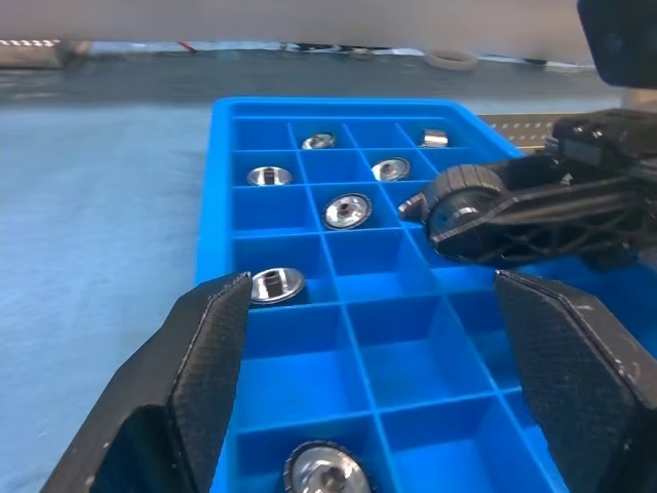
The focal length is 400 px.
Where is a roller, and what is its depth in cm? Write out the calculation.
Pixel: (321, 472)
Opposite edges: (284, 466), (361, 466)
Apparent size = 361 - 284 = 77 px
Physical size: about 2.7 cm
Distance = focal length * physical size / apparent size = 400 * 2.7 / 77 = 14.0 cm
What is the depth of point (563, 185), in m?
0.142
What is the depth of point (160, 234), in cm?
28.3
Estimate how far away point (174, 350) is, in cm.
6.8
